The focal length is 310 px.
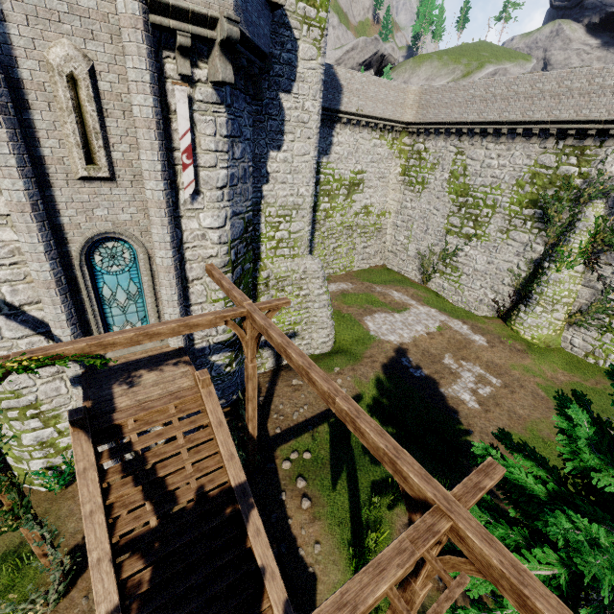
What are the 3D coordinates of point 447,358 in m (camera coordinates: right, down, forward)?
(9.03, 3.30, 19.73)

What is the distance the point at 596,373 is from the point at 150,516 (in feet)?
82.2

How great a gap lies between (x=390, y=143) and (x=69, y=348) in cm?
2937

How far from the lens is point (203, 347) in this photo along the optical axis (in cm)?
1212

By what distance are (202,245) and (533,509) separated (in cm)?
1063

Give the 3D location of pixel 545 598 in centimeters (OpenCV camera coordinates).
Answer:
(243, 297, 313)

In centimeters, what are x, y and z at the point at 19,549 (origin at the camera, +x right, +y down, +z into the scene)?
(-894, 754, 955)

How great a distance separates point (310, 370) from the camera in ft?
19.8

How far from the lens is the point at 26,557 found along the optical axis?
9.38 m

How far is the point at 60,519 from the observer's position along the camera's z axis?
10.4 m

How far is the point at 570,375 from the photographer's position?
19.4m

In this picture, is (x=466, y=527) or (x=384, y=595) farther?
(x=466, y=527)

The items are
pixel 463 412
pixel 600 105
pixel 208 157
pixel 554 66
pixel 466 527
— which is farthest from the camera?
pixel 554 66

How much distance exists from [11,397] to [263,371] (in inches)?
403

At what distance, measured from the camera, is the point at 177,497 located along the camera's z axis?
7375mm

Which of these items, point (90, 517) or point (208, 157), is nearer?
point (90, 517)

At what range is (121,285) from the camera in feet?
31.7

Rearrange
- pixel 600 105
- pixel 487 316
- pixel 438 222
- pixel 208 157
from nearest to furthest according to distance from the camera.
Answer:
pixel 208 157
pixel 600 105
pixel 487 316
pixel 438 222

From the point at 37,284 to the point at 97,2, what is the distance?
668cm

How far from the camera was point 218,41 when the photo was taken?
311 inches

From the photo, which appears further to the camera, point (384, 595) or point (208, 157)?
point (208, 157)

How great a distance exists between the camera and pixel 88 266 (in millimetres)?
8945

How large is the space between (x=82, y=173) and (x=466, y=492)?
10.4 metres
